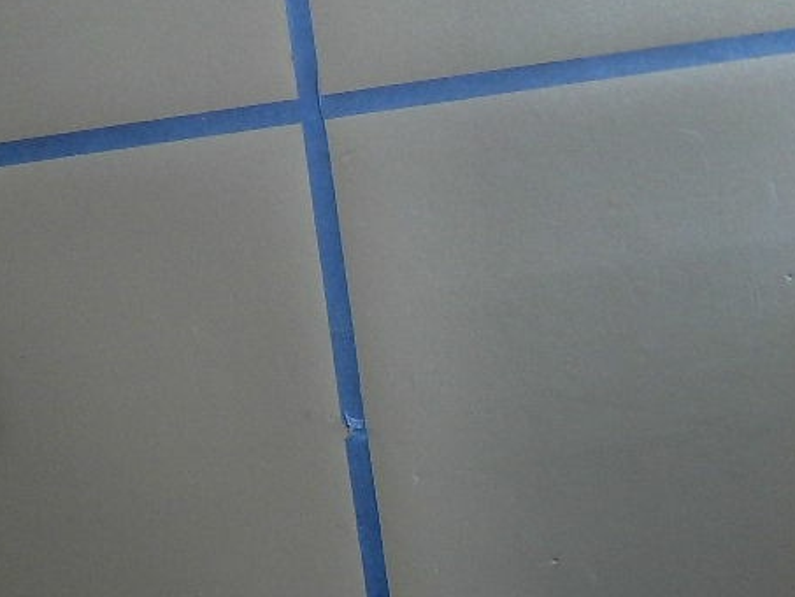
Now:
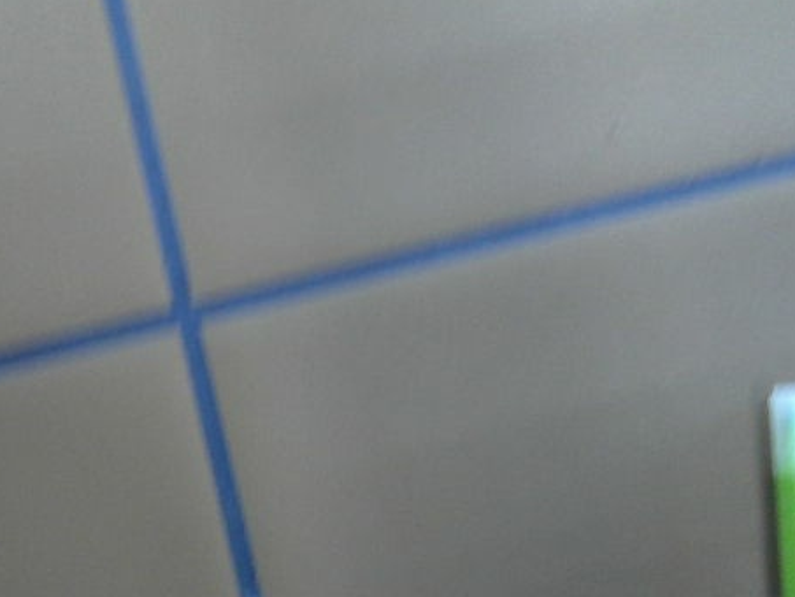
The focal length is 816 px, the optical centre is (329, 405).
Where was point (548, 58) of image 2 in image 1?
out of view
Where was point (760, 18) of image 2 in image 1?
out of view
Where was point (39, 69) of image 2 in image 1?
out of view
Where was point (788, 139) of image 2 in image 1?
out of view
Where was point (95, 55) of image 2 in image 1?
out of view
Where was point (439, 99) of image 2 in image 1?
out of view
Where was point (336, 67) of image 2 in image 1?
out of view
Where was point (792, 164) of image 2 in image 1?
out of view
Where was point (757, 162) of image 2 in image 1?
out of view
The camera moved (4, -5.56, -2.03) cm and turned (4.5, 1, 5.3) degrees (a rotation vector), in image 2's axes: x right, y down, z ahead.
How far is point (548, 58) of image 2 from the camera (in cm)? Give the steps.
Match in image 1: out of view, so can't triangulate
Estimated depth ≈ 36.3 cm
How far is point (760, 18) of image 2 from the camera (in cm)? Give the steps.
Match in image 1: out of view, so can't triangulate
Estimated depth ≈ 36.2 cm
